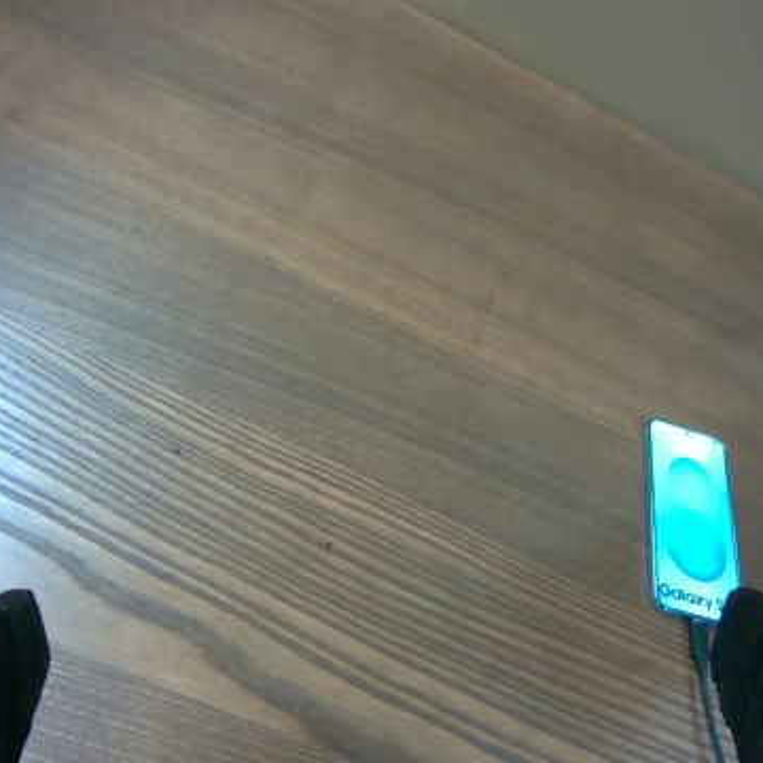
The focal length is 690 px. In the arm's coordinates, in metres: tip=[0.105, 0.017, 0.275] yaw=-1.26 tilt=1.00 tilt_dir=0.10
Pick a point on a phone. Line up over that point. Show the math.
Phone: pixel (696, 564)
Where the gripper would land: (194, 722)
Gap right in the image ≈ 0.325 m
Gap up in the image ≈ 0.106 m
Image right, in the arm's axes = (cos(yaw), sin(yaw)) = (cos(-1.26), sin(-1.26)) = (0.306, -0.952)
Image up, in the arm's axes = (-sin(yaw), cos(yaw)) = (0.952, 0.306)
Move = gap right × image right + gap up × image up = 0.325 × (0.306, -0.952) + 0.106 × (0.952, 0.306) = (0.200, -0.277) m
Target = tip + move = (0.105, 0.017) + (0.200, -0.277) = (0.305, -0.260) m
Length of the move = √(0.200² + (-0.277)²) = 0.342 m
Lined up already (within 0.02 m)? 0.342 ≥ 0.02, so no
